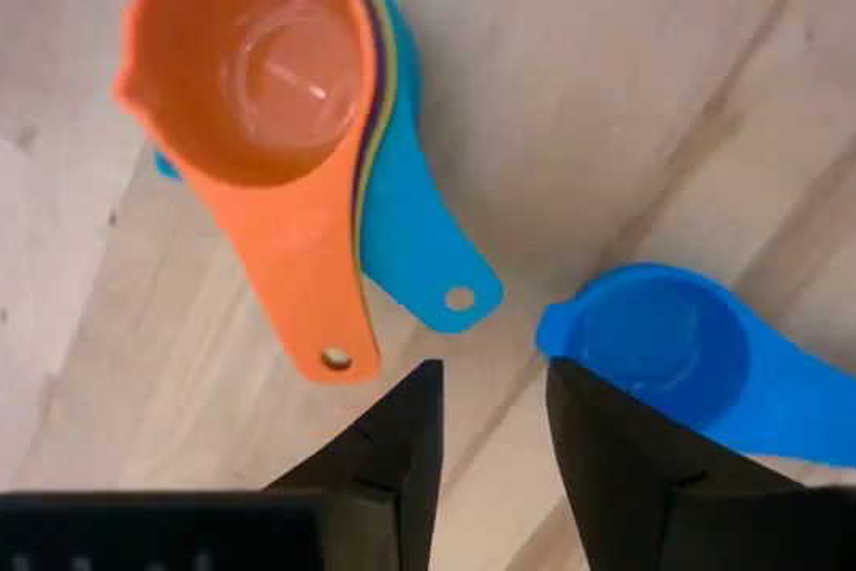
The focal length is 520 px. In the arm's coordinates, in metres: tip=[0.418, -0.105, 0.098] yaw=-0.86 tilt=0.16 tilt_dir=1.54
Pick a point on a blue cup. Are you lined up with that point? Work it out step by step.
Blue cup: pixel (663, 340)
Where the gripper would land: (508, 279)
Error right in the picture ≈ 0.057 m
Error up in the picture ≈ -0.018 m
Picture right, in the arm's axes = (cos(yaw), sin(yaw)) = (cos(-0.86), sin(-0.86)) = (0.652, -0.758)
Picture up, in the arm's axes = (-sin(yaw), cos(yaw)) = (0.758, 0.652)
Move = error right · picture right + error up · picture up = 0.057 · (0.652, -0.758) + (-0.018) · (0.758, 0.652) = (0.024, -0.055) m
Goal = tip + move = (0.418, -0.105) + (0.024, -0.055) = (0.442, -0.160) m
Length of the move = √(0.024² + (-0.055)²) = 0.060 m
Lined up (within 0.02 m)? 0.060 ≥ 0.02, so no
